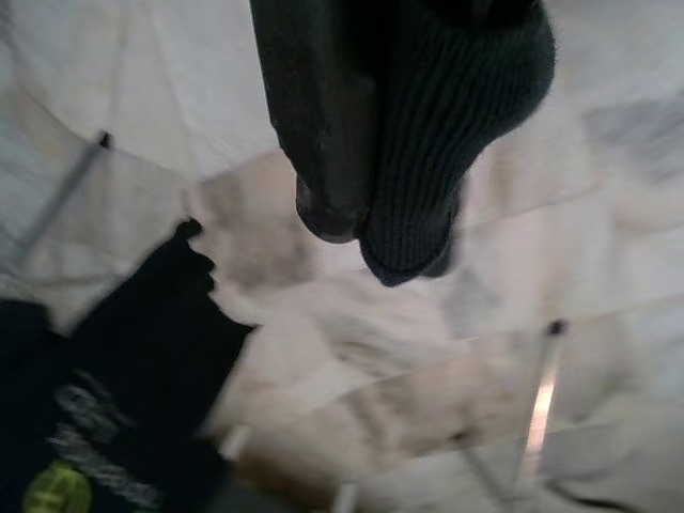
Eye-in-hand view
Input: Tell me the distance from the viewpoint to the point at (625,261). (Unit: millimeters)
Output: Maybe 784 mm.
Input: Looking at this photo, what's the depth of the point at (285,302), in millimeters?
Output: Close to 1028 mm.
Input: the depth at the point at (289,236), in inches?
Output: I'd say 36.3 in.
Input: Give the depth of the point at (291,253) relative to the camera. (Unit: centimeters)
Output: Close to 94.5 cm.
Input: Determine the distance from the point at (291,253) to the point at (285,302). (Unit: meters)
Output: About 0.145 m, straight-line.
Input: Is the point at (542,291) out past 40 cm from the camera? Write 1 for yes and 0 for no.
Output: 1
